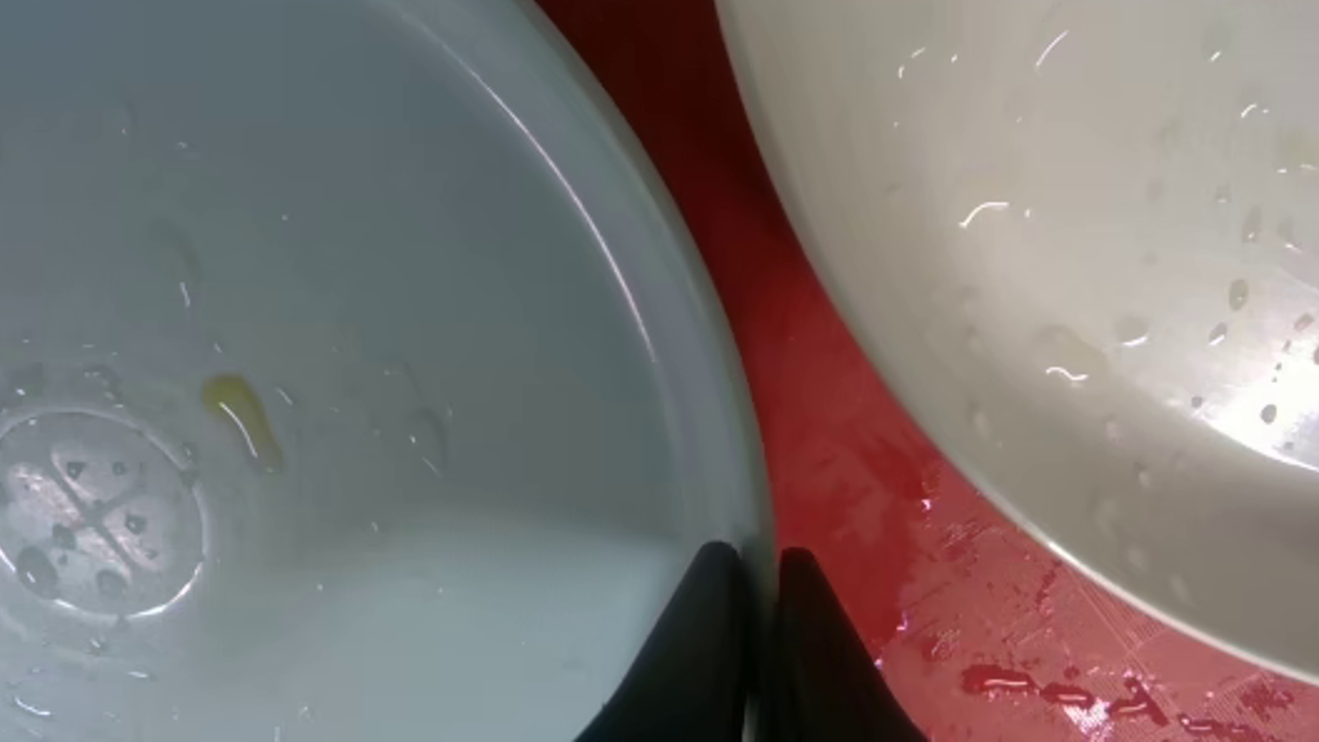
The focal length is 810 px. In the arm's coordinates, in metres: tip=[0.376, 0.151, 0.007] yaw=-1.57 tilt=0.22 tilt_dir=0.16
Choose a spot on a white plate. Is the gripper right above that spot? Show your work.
White plate: at (1152, 78)
Going straight down, the gripper lands at: (756, 539)
Gap right in the picture ~ 0.042 m
Gap up in the picture ~ 0.058 m
Picture right, in the arm's axes = (cos(yaw), sin(yaw)) = (cos(-1.57), sin(-1.57)) = (0.001, -1.000)
Picture up, in the arm's axes = (-sin(yaw), cos(yaw)) = (1.000, 0.001)
Move = gap right * picture right + gap up * picture up = 0.042 * (0.001, -1.000) + 0.058 * (1.000, 0.001) = (0.058, -0.042) m
Target = tip + move = (0.376, 0.151) + (0.058, -0.042) = (0.434, 0.109) m
Length of the move = sqrt(0.058**2 + (-0.042)**2) = 0.072 m
Lined up (within 0.02 m)? 0.072 >= 0.02, so no
